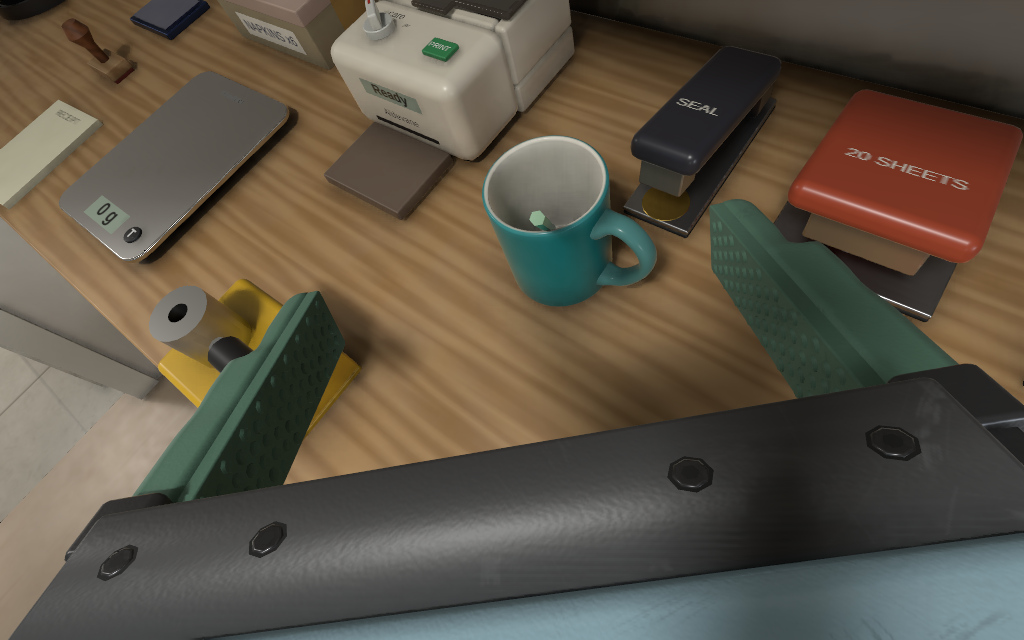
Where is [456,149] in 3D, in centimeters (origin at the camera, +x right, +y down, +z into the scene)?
(-4.8, -14.8, 46.0)

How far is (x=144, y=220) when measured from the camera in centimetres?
51.2

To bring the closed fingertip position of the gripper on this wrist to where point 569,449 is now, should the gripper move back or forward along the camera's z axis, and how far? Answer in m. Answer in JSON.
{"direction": "back", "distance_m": 0.088}

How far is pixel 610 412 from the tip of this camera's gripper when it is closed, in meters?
0.221

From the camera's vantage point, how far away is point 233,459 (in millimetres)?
105

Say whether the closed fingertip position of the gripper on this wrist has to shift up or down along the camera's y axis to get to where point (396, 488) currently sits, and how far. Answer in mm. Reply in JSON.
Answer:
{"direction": "down", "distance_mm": 33}

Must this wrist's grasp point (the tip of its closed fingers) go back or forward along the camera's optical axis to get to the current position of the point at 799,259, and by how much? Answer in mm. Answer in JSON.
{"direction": "back", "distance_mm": 45}

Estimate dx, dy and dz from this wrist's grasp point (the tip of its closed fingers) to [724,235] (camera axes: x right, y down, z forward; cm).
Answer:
(5.2, -0.9, -2.1)

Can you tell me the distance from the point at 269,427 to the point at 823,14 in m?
0.498

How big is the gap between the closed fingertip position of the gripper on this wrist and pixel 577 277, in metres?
0.210

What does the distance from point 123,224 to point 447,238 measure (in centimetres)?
33.2

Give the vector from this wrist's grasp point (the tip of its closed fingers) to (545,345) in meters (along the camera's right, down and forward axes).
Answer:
(0.024, 0.030, 0.231)

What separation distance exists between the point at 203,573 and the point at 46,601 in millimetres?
21

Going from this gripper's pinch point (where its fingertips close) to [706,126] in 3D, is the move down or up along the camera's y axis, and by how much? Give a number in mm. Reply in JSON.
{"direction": "up", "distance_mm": 117}

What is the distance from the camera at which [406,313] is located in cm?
42.1

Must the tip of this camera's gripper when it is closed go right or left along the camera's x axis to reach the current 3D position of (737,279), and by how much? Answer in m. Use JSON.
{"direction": "right", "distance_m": 0.054}

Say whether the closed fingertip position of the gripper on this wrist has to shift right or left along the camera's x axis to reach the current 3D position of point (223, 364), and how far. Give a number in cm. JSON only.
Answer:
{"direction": "left", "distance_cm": 13.9}

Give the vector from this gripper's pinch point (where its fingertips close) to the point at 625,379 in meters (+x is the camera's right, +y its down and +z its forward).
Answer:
(0.077, 0.052, 0.207)

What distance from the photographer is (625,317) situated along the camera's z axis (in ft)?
1.246

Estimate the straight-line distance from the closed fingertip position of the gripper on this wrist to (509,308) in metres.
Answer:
0.251
